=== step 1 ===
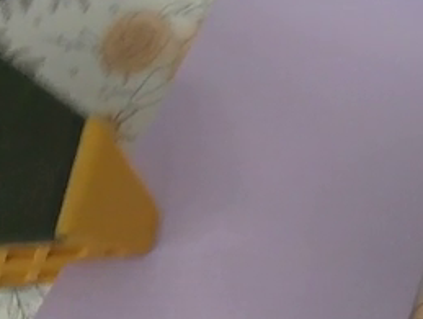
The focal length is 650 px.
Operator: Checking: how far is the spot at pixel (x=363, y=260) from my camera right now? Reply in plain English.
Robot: About 0.186 m.
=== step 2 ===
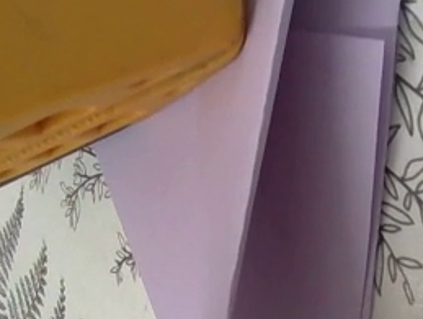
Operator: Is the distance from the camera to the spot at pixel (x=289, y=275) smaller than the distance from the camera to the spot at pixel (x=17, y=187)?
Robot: yep
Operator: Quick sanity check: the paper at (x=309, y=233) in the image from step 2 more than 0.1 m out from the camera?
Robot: nope
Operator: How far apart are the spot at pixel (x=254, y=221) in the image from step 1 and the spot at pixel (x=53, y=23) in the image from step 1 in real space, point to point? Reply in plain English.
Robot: Looks like 0.131 m.
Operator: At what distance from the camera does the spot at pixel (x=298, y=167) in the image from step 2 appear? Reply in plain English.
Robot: 0.087 m.
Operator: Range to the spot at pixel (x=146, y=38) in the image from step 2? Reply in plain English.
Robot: It's about 0.079 m away.
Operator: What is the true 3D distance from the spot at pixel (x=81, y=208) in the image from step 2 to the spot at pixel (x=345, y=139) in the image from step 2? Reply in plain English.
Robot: Just about 0.082 m.
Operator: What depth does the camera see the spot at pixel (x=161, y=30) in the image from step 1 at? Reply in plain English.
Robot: It's roughly 0.250 m from the lens.
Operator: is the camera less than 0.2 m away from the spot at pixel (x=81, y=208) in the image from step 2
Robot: yep
